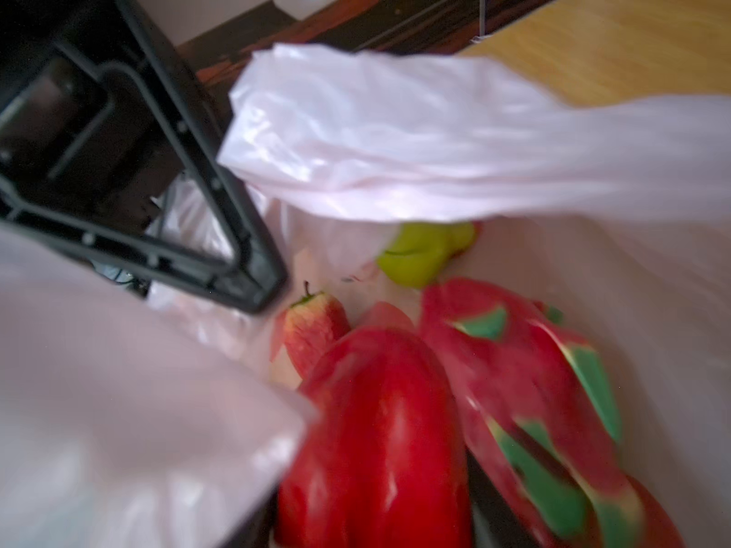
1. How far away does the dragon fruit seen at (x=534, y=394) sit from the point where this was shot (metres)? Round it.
The distance between the lens and the dragon fruit seen at (x=534, y=394) is 0.13 m.
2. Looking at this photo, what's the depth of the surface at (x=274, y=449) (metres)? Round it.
In camera coordinates, the surface at (x=274, y=449) has a depth of 0.06 m.
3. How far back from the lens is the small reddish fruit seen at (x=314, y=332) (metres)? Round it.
The z-distance from the camera to the small reddish fruit seen at (x=314, y=332) is 0.23 m.
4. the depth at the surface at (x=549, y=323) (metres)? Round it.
The surface at (x=549, y=323) is at a depth of 0.14 m.
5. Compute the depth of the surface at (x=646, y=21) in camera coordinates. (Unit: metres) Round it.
The surface at (x=646, y=21) sits 0.35 m from the camera.
